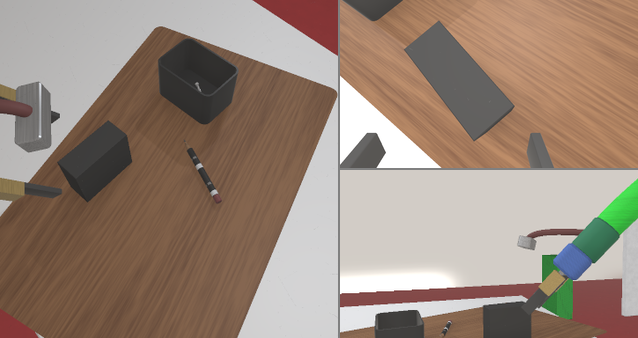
### Depth reading at the box seen at [459, 81], in centimetres? Use a full sentence.
The box seen at [459, 81] sits 12.4 cm from the camera.

### Next, the distance between the box seen at [459, 81] and point [585, 47]. Answer in centimetres. Use a full sentence.
Point [585, 47] lies at a distance from the box seen at [459, 81] of about 16.7 cm.

### what's the real distance point [360, 54] to point [635, 21]
Answer in centimetres. Tell me briefly.
Straight-line distance, point [360, 54] to point [635, 21]: 37.2 cm.

### From this vantage point, how far off is point [585, 47], in centimetres? Use a full sentence.
The camera sees point [585, 47] at a depth of 20.0 cm.

### What's the depth to point [435, 119], in centimetres? Use a full sentence.
In camera coordinates, point [435, 119] has a depth of 20.1 cm.

### I need to know: is point [360, 54] over 50 cm from the camera?
nope

### what depth is point [585, 76] at
Answer in centimetres. Use a full sentence.
Relative to the camera, point [585, 76] sits at a depth of 19.3 cm.

